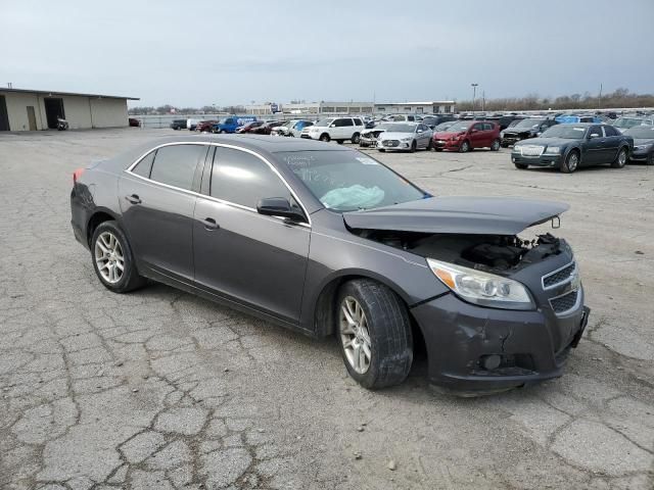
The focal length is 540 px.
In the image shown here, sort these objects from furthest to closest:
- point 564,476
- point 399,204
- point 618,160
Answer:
point 618,160 > point 399,204 > point 564,476

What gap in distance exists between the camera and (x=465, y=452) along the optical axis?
9.17 ft

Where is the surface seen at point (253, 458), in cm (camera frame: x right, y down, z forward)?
(-37, 109, 273)

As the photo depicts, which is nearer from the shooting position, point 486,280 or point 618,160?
point 486,280

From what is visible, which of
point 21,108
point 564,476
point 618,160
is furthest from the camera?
point 21,108

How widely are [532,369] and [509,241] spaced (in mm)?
1101

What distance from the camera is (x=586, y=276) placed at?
5883 mm

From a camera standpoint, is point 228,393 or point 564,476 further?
point 228,393

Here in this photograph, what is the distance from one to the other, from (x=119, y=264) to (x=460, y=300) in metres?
3.36

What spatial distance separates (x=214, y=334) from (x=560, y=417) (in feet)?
8.30

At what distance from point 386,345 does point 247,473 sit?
3.53 feet

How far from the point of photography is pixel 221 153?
4395mm

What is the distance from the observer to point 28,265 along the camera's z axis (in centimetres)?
602

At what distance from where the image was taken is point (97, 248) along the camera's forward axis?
5.22m

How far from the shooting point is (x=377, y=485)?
8.38ft

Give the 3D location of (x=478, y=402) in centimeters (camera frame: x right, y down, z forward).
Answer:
(93, 96, 328)

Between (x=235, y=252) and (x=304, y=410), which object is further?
(x=235, y=252)

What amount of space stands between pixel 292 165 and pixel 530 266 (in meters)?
1.85

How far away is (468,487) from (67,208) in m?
9.07

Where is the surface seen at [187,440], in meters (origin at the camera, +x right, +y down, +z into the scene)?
(-0.75, 1.05, 2.88)

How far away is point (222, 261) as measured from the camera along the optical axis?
4.09 meters

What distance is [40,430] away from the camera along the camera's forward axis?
295cm

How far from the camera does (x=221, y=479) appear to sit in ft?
8.48
